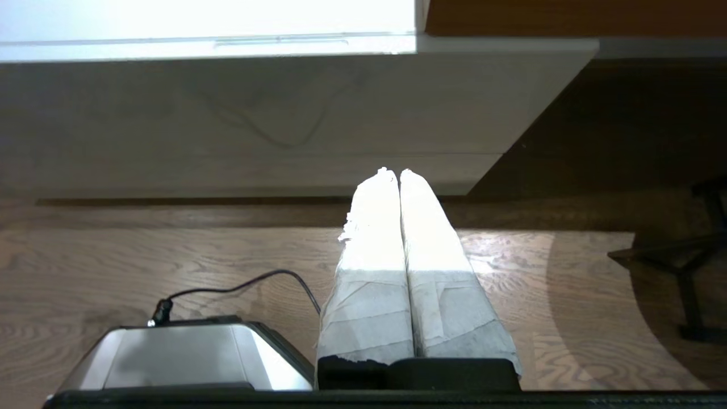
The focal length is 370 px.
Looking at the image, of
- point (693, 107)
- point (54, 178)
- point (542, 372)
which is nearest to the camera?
point (54, 178)

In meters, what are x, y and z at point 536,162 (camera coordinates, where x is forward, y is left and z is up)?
(0.878, -0.410, 0.104)

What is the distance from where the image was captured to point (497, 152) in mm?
541

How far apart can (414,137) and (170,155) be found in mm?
366

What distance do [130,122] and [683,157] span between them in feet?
3.768

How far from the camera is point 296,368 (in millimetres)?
586

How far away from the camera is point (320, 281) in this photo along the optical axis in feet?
2.770

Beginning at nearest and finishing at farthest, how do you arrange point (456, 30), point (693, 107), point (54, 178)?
point (456, 30) < point (54, 178) < point (693, 107)

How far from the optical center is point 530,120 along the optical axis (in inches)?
17.36

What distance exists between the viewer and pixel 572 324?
800mm

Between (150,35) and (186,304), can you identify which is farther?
(186,304)

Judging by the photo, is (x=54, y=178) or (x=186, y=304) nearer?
(x=54, y=178)

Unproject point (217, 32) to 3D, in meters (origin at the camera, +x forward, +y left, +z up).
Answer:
(0.322, 0.133, 0.154)

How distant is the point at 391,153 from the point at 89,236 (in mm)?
811

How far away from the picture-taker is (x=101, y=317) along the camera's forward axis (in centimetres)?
84.3

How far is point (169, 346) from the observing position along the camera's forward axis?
58.6cm

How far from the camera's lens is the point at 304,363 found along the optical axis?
0.602 metres

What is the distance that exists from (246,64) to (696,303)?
1.029 metres

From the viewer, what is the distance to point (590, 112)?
0.903m

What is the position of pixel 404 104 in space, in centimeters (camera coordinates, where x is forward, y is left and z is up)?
(39.9, -4.1, 11.1)

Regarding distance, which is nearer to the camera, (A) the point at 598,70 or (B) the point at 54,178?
(B) the point at 54,178

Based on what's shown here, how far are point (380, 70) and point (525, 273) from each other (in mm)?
657

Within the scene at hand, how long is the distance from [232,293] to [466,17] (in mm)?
767
